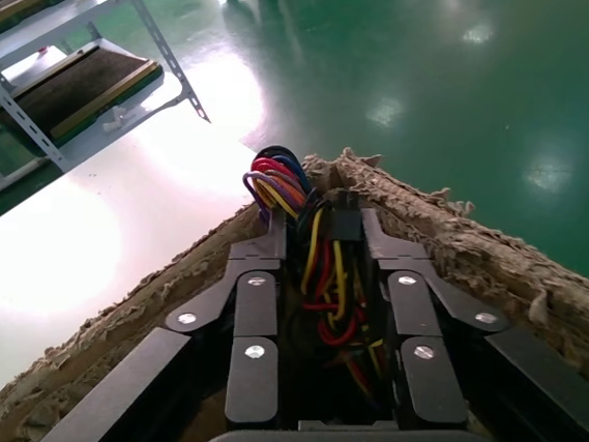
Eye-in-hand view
the point at (127,60) z-depth - 1.77 m.
depth at the point at (571,153) - 1.35 m.
far object the point at (473,127) vs the point at (321,85) - The point at (321,85).
farther item, the point at (472,74) vs the point at (36,348) - The point at (472,74).
the point at (271,12) range from camera - 2.81 m.
